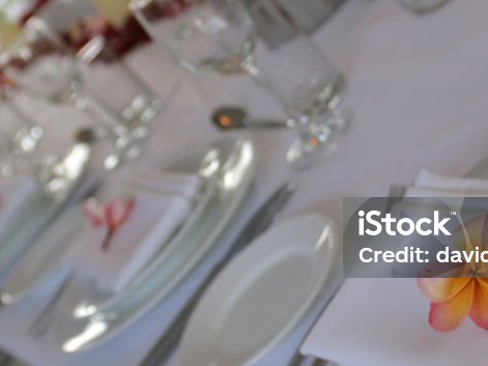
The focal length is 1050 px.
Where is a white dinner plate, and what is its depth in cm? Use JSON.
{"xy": [174, 258], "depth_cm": 81.2}
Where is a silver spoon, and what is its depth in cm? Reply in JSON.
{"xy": [241, 119], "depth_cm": 94.4}
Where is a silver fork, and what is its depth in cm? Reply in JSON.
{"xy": [298, 360], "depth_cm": 64.6}
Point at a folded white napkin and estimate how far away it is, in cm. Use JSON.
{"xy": [467, 350], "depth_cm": 51.0}
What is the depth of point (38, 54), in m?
1.252
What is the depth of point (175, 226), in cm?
82.0
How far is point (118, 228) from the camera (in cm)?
83.6
